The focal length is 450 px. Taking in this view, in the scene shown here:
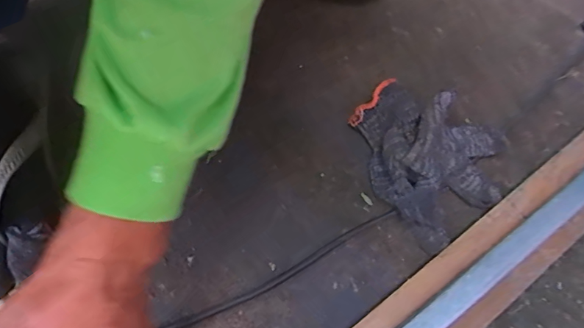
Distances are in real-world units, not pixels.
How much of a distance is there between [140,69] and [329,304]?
234mm

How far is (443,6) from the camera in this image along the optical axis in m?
0.494

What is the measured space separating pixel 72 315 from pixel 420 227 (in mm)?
267

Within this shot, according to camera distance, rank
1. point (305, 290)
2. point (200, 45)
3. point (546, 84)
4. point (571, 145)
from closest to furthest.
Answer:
point (200, 45)
point (305, 290)
point (571, 145)
point (546, 84)

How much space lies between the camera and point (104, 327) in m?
0.211

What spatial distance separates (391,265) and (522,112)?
202mm

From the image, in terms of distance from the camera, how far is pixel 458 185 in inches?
15.30

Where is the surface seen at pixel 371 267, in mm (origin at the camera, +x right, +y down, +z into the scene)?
(65, 85, 367)

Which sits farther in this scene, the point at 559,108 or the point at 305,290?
the point at 559,108

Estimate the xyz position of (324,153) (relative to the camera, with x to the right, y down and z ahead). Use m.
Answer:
(0.031, -0.010, 0.415)

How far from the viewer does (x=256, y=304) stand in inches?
14.01

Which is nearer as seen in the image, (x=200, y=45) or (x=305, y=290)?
(x=200, y=45)

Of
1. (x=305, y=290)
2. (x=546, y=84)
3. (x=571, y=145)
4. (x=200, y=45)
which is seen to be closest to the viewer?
(x=200, y=45)

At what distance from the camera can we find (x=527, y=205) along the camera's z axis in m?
0.369

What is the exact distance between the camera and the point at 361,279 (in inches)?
14.28

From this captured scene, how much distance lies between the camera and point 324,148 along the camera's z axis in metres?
0.419

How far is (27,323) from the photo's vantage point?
0.651 feet

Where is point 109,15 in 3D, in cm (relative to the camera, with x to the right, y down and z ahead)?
(-9.1, -7.3, 22.1)

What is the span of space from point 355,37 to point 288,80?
0.089 metres

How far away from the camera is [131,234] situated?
8.90 inches

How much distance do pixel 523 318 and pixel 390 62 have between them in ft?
0.863

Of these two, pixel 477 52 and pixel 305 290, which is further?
pixel 477 52

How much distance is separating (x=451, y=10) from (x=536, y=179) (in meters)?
0.216
